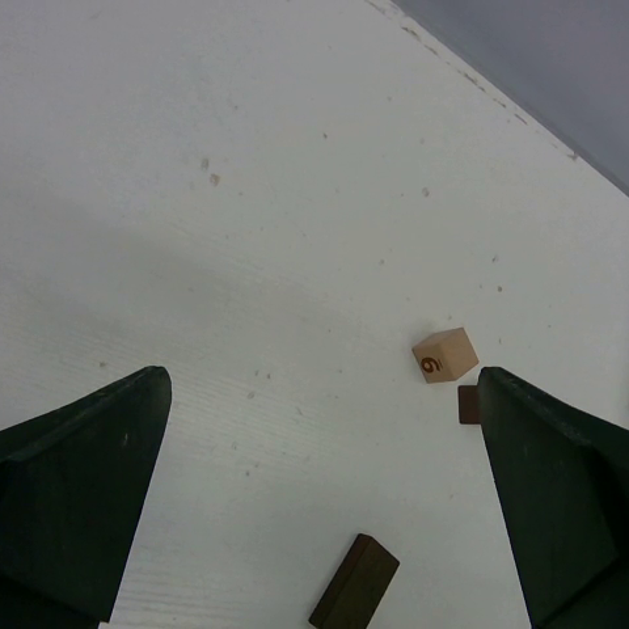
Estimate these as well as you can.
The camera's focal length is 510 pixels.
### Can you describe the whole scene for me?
A gripper's two fingers reach in from the left and right edges over a mostly empty surface. A small wooden cube with a number on it sits near the right finger, next to a dark piece that is partly hidden. Another dark, longer block lies near the bottom of the view.

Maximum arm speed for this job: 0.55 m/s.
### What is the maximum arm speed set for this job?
The maximum arm speed is set to 0.55 m/s.

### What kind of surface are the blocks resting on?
A scuffed, whitish flat surface

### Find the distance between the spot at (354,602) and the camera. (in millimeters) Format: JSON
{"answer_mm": 305}

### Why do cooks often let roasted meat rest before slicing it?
Resting helps the meat hold on to its juices when it is cut.

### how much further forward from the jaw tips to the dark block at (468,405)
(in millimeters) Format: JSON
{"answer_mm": 135}

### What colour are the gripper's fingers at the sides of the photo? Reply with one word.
Black

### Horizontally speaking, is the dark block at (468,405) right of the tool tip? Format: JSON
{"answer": true}

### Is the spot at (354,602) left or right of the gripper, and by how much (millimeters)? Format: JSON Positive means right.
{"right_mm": 13}

